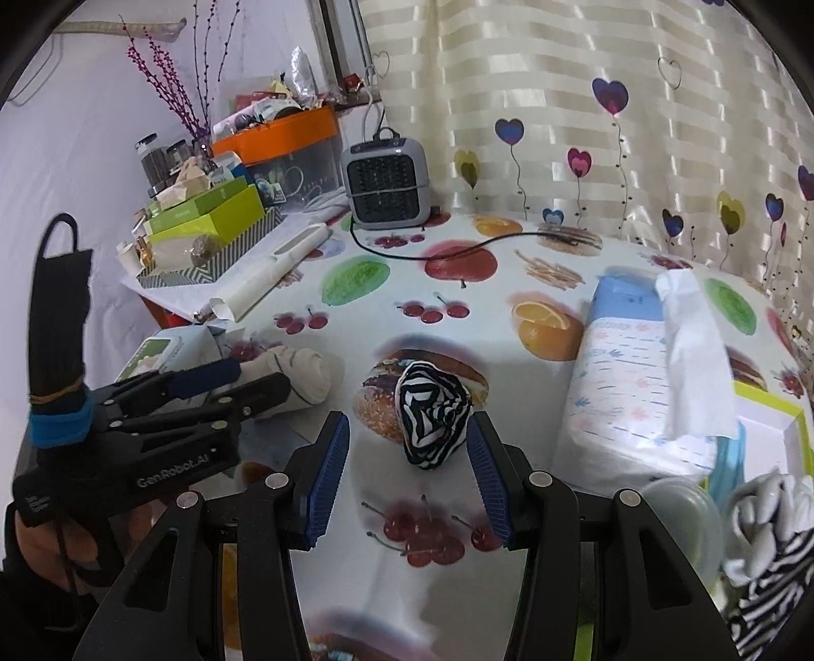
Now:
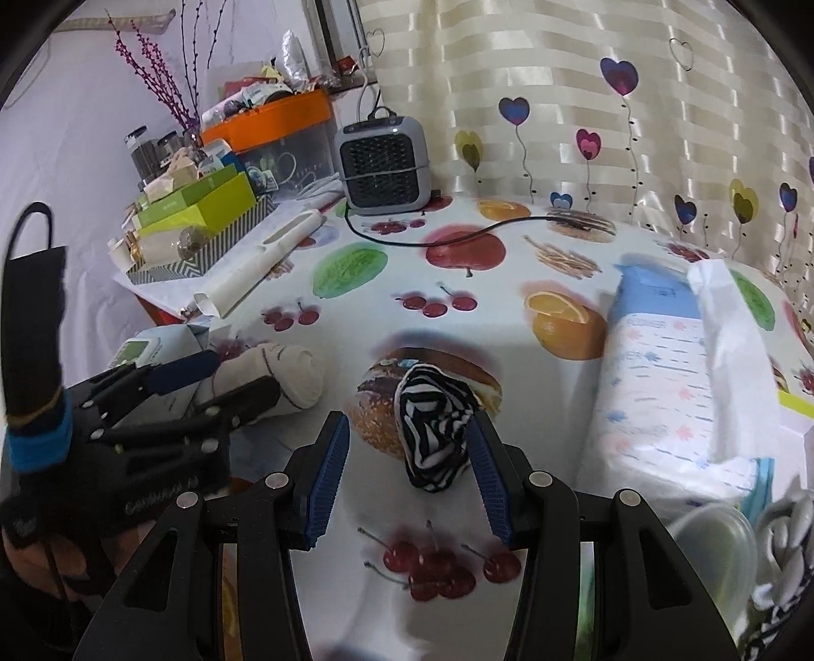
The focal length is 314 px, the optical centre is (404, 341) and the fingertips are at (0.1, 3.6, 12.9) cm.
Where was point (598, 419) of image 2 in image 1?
[567, 405]
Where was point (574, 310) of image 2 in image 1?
[556, 317]
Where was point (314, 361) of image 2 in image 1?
[322, 362]
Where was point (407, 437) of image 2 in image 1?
[405, 423]
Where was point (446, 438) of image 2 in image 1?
[438, 422]
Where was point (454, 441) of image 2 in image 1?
[445, 424]
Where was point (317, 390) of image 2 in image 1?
[325, 388]
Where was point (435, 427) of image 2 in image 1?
[430, 413]
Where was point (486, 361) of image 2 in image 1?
[476, 362]
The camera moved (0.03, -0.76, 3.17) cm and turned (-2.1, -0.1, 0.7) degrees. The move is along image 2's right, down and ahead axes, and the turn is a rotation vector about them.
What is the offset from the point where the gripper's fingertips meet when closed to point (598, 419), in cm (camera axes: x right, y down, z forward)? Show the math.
Same point in image 1: (567, 405)
Lens distortion: too large to triangulate
Depth ≈ 12.1 cm
Right of the camera ≈ 8.9 cm
Down from the camera ≈ 3.6 cm
Offset = (right, down, depth) - fingertips = (8.9, 3.6, 12.1) - (0.1, 3.6, 12.9) = (8.8, 0.0, -0.8) cm
Is that point where the fingertips would close? no
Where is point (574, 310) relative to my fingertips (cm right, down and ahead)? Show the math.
Same point in image 1: (556, 317)
Lens distortion: too large to triangulate
Depth ≈ 22.7 cm
Right of the camera ≈ 13.7 cm
Down from the camera ≈ -2.5 cm
Offset = (right, down, depth) - fingertips = (13.7, -2.5, 22.7) - (0.1, 3.6, 12.9) = (13.6, -6.1, 9.8) cm
Is that point where the fingertips would close? no
